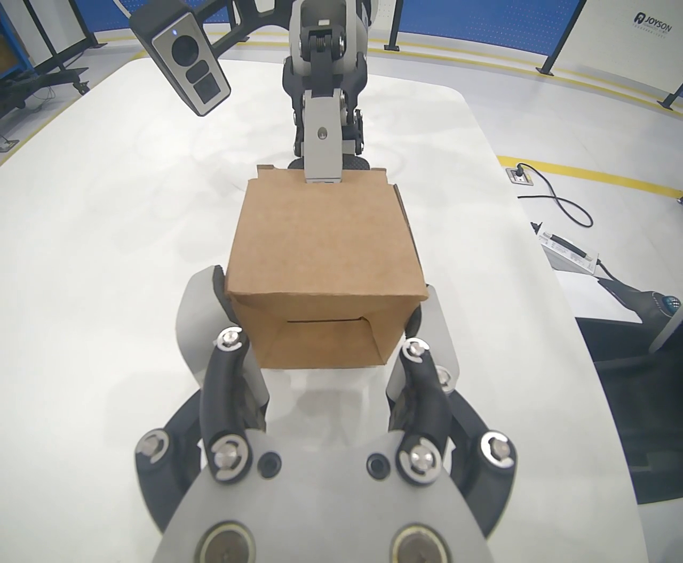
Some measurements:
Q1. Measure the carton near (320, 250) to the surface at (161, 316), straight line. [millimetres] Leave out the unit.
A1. 135

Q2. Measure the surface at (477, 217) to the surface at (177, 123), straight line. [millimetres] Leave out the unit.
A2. 374

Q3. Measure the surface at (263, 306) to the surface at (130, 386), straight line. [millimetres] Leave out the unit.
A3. 118

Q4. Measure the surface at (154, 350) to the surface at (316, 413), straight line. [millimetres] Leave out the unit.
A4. 113

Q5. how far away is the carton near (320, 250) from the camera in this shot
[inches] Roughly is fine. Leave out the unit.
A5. 5

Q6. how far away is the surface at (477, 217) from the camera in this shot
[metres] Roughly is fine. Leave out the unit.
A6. 0.26

